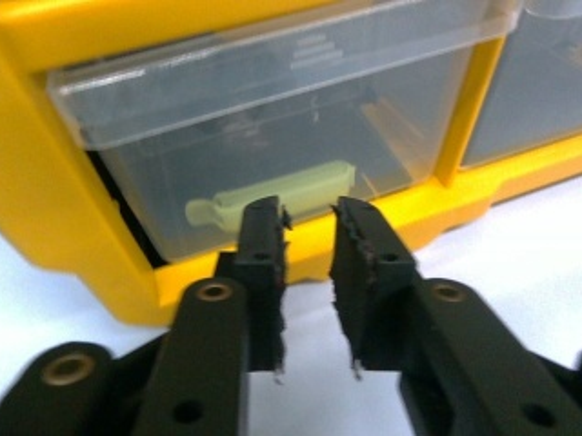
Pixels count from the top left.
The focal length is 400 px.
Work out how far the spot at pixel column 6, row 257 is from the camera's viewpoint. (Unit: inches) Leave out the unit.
7.0

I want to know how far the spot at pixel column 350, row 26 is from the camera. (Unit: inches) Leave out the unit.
3.6

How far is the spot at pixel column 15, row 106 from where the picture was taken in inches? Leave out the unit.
2.8

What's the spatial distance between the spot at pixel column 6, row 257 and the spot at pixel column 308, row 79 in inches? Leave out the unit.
6.7

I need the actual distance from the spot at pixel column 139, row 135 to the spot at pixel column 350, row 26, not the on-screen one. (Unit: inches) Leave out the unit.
2.1

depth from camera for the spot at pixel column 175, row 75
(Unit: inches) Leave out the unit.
3.3

